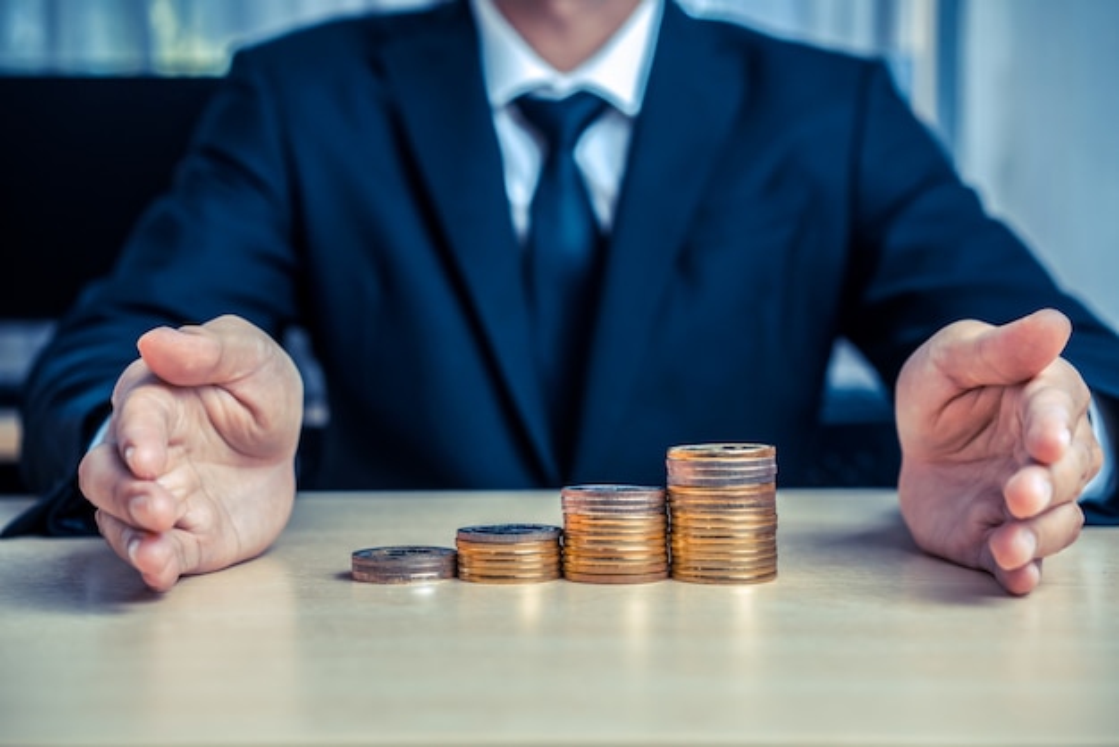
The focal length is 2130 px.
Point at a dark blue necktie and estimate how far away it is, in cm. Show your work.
Location: (563, 252)
Opposite edges: (563, 99), (563, 460)
Apparent size = 460 - 99 = 361 px
Actual size ≈ 28.0 cm
Distance = focal length * actual size / apparent size = 2130 * 28.0 / 361 = 165.2 cm
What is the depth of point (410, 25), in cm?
180.4
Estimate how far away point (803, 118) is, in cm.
172.8
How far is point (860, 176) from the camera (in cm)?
173.0
